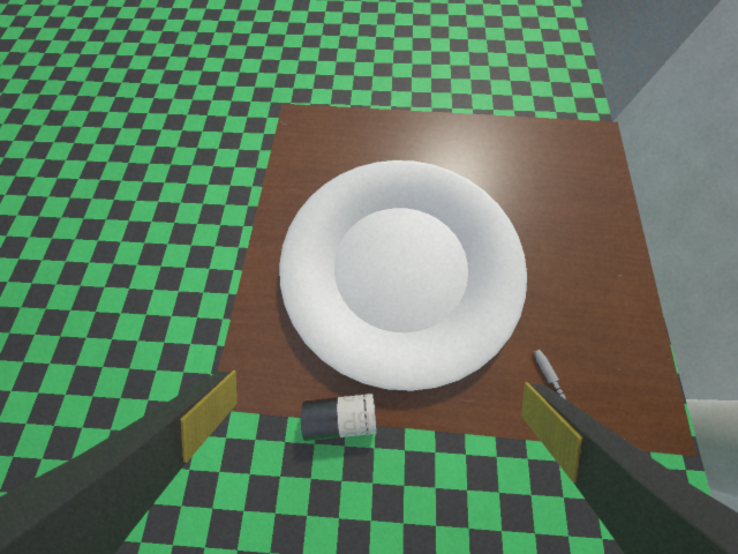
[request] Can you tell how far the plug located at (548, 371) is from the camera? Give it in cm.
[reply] approximately 23.6 centimeters
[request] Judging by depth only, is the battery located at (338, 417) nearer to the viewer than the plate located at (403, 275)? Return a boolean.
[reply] true
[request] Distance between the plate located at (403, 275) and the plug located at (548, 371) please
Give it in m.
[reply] approximately 0.132 meters
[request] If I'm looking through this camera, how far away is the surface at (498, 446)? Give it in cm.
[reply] approximately 22.6 centimeters
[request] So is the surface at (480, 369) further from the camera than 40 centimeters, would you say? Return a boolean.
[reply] false
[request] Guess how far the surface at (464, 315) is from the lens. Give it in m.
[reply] approximately 0.251 meters
